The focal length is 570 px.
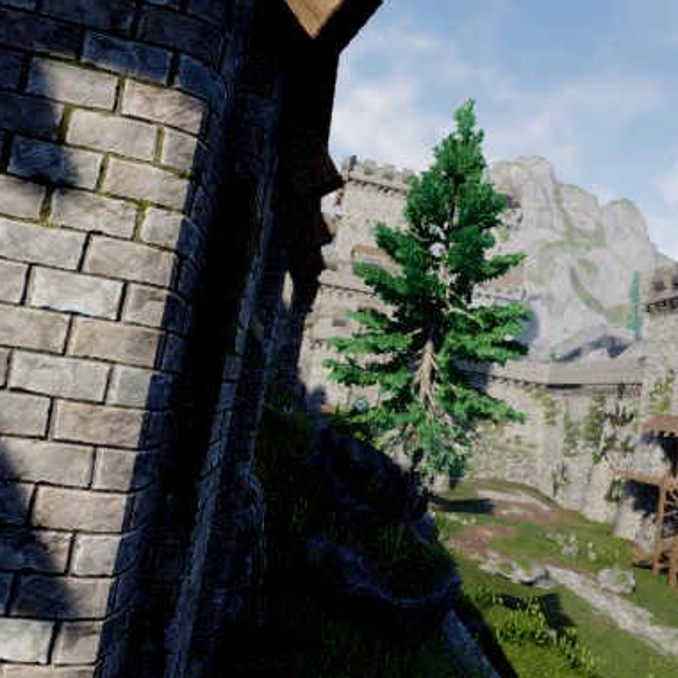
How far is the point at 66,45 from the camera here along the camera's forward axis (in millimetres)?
2847

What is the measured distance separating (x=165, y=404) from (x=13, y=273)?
2.82 ft

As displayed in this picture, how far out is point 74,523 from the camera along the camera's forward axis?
267 cm

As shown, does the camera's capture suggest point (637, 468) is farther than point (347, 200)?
No

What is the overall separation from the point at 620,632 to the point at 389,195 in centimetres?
5934

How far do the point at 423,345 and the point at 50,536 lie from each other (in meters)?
12.3

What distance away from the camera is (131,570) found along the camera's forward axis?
9.48ft

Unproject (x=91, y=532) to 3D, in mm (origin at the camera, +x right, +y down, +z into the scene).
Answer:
(-1056, 855, 2670)

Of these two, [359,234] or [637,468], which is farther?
[359,234]

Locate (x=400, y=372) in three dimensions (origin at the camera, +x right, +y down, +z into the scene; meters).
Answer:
(1.49, 0.77, 12.98)

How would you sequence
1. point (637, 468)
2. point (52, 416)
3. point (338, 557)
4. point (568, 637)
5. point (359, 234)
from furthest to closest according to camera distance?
point (359, 234)
point (637, 468)
point (568, 637)
point (338, 557)
point (52, 416)

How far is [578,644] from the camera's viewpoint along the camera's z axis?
22.9 meters

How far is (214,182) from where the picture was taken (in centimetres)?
328

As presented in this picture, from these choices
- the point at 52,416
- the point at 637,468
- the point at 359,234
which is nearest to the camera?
the point at 52,416

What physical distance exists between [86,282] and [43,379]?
1.51 feet

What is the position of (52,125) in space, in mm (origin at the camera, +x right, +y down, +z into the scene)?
(-1251, -951, 2812)

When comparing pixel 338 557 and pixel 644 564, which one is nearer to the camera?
pixel 338 557

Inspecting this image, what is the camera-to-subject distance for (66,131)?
2.81m

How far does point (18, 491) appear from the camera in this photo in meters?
2.67

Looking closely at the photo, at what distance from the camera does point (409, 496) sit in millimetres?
12840

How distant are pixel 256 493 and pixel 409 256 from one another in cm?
615

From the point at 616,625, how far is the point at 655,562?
11.6m

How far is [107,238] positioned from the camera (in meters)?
2.78
